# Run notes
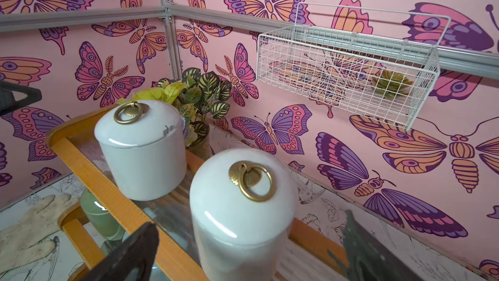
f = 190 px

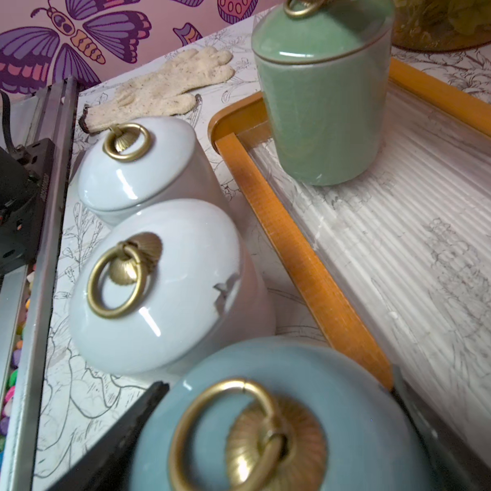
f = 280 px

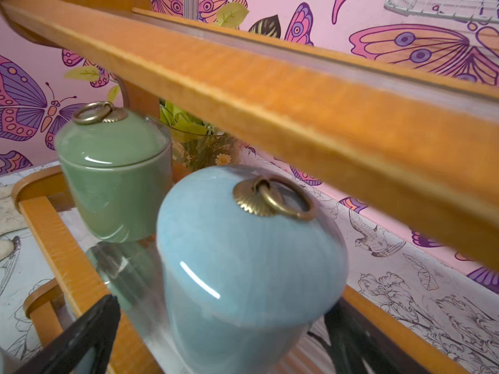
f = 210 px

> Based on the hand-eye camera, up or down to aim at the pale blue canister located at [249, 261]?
up
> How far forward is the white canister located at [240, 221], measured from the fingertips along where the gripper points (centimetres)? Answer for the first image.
1.2
